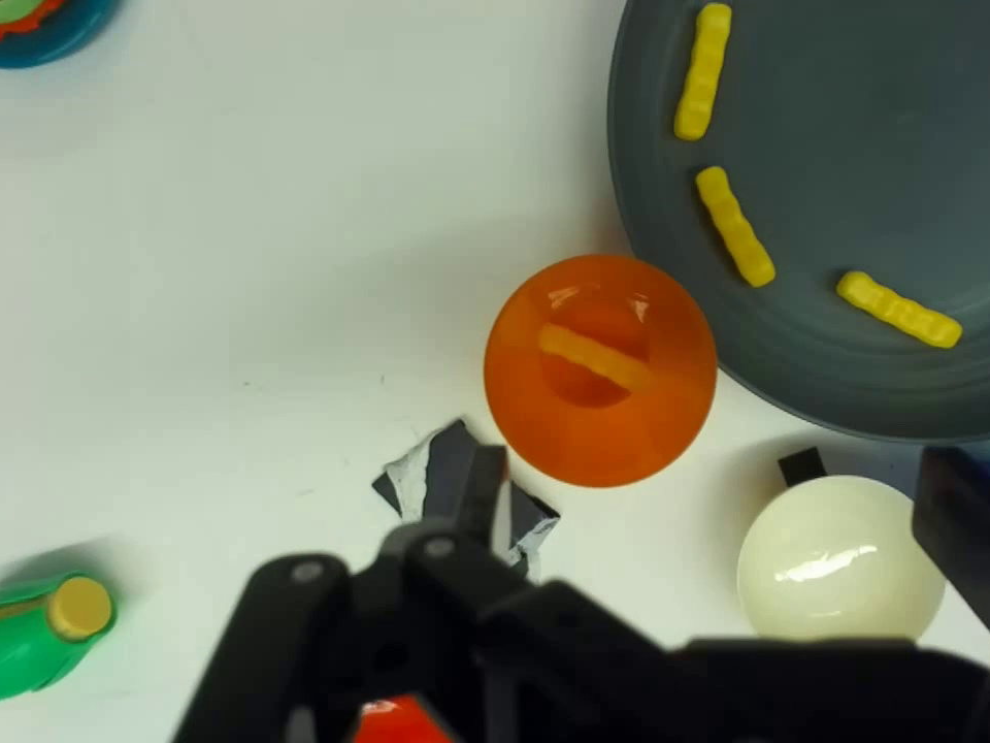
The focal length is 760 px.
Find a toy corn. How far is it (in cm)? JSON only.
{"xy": [28, 641], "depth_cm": 30.7}
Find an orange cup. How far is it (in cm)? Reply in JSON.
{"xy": [600, 445], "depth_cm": 25.5}
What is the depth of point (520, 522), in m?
0.336
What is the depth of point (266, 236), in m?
0.328
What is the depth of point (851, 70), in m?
0.311
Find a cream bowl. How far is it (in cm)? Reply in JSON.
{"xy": [840, 561], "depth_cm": 32.3}
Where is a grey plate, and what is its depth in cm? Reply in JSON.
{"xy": [889, 155], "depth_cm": 31.5}
